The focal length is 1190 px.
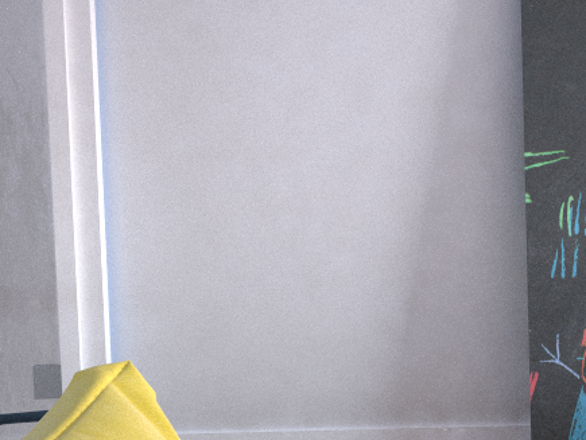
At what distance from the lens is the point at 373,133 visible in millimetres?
3660

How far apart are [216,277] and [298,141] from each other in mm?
495

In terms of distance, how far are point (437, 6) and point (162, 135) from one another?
93cm

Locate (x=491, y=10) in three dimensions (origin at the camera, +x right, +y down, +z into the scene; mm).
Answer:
(601, -641, 3578)

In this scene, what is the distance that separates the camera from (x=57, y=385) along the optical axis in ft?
12.2

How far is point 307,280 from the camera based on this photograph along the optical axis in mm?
3733

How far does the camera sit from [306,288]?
12.3 ft

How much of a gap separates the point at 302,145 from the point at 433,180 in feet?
1.37

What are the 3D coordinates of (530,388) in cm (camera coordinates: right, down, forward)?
(70, 50, 349)

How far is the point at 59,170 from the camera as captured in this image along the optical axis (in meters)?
3.65

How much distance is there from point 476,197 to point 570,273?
0.39 meters

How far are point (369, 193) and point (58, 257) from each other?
0.95 meters

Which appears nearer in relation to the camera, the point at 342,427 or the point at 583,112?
the point at 583,112

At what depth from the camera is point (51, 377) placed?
3.73 meters

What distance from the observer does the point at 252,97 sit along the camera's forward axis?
12.1ft

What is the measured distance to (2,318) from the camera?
3718mm

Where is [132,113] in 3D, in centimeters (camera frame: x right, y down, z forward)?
(-49, -33, 373)

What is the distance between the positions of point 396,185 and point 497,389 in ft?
2.36

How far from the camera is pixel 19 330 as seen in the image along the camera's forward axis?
372 centimetres
